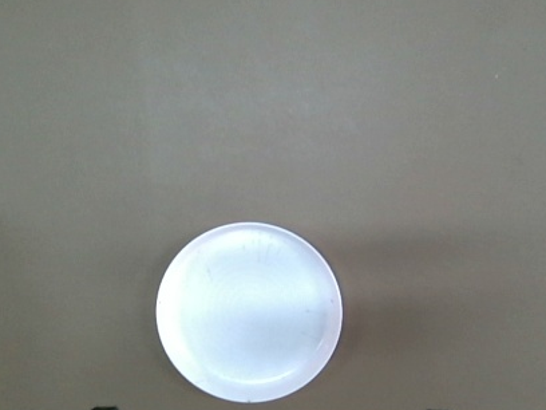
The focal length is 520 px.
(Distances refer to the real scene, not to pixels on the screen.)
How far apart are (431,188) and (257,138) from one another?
18.2 cm

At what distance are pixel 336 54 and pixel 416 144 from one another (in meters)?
0.119

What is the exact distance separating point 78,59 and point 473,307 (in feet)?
1.537

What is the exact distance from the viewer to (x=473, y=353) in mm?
528

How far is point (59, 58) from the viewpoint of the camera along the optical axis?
523mm

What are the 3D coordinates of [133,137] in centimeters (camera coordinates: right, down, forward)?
(-13.7, -6.6, 52.6)

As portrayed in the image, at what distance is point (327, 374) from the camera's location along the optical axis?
21.10 inches

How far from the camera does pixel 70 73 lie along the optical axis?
1.720 feet

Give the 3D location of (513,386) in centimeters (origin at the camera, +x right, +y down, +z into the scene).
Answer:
(25.9, 19.6, 52.9)

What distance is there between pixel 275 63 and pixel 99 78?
171mm

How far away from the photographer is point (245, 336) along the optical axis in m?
0.532

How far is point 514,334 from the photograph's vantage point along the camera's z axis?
1.723 feet

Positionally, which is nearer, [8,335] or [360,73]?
[360,73]

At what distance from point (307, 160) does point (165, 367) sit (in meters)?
0.261

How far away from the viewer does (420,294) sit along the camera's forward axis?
0.526 meters

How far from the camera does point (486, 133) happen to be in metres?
0.511

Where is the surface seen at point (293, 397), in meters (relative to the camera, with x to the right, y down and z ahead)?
(0.022, 0.204, 0.539)

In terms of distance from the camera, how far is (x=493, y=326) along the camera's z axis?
0.525m

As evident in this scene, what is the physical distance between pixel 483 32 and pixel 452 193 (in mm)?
160

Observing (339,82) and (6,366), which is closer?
(339,82)
